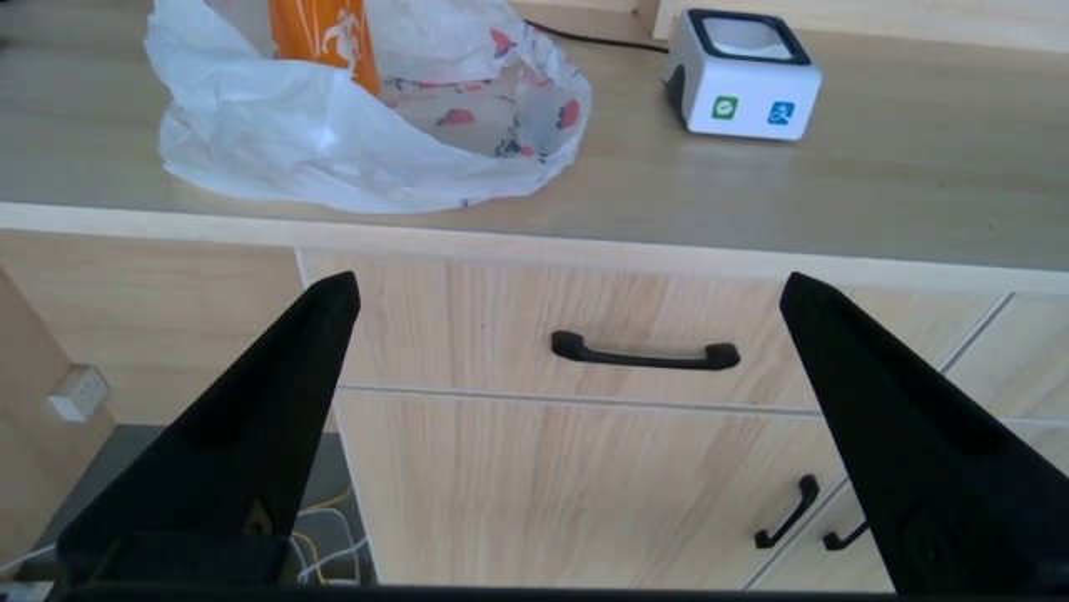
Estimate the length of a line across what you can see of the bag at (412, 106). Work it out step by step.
Actual size ≈ 25.0 cm
Edge pixels: (171, 106), (590, 106)
Apparent size = 590 - 171 = 419 px
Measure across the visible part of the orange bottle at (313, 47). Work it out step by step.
Actual size ≈ 6.0 cm
Edge pixels: (278, 47), (371, 47)
Apparent size = 371 - 278 = 93 px
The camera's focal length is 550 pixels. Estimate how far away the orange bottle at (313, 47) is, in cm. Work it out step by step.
Depth = focal length * actual size / apparent size = 550 * 6.0 / 93 = 35.5 cm
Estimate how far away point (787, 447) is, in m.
0.47
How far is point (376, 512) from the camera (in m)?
0.55
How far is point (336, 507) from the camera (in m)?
1.15
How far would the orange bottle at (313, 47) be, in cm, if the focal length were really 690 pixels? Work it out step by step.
Depth = focal length * actual size / apparent size = 690 * 6.0 / 93 = 44.5 cm
